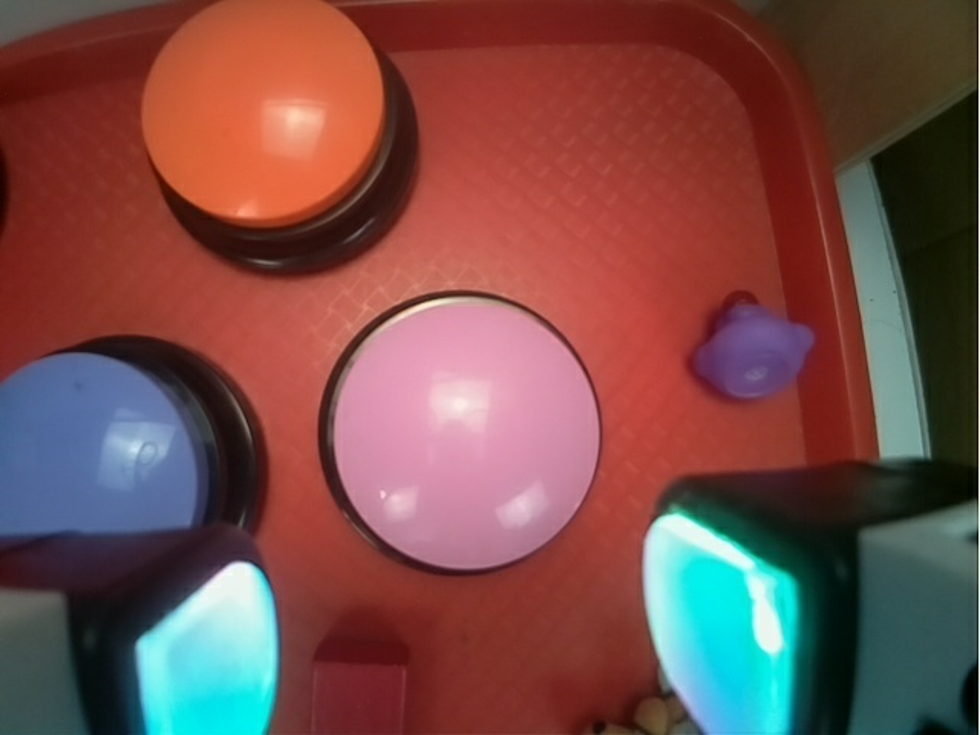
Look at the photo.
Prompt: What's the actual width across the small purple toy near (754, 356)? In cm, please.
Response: 3.0

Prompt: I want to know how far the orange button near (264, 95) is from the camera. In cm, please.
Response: 13.7

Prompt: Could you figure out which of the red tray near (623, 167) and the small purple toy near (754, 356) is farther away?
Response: red tray

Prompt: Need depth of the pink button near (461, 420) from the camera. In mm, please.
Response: 135

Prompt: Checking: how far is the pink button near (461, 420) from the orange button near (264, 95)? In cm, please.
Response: 10.6

